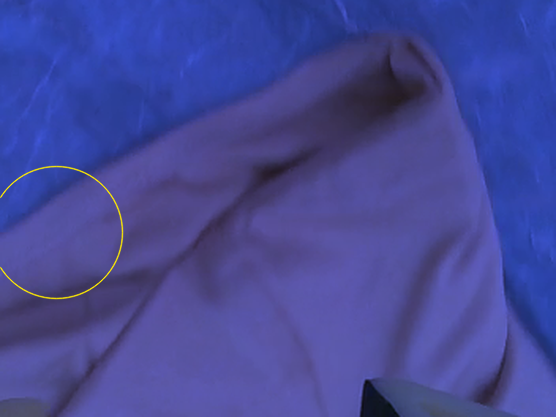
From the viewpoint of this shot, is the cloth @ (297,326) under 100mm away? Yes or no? no
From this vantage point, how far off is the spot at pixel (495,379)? In this image, the depth of the spot at pixel (495,379) is roughly 229mm.
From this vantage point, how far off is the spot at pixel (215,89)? Along the camera's viewing axis, the spot at pixel (215,89) is 203mm out.
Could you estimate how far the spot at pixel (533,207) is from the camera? From where the picture was taken, the spot at pixel (533,207) is about 239mm away.
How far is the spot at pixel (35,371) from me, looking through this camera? Along the camera's viewing axis, the spot at pixel (35,371) is 194mm out.
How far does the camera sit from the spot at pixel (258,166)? From the look of it, the spot at pixel (258,166) is 205mm from the camera.
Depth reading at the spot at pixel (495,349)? Seen from the camera, the spot at pixel (495,349) lies at a depth of 224mm.
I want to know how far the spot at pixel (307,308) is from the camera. The estimated depth of the spot at pixel (307,308) from the camera is 208mm.
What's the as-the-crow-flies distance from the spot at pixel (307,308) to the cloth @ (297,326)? The estimated distance from the cloth @ (297,326) to the spot at pixel (307,308) is 7mm.
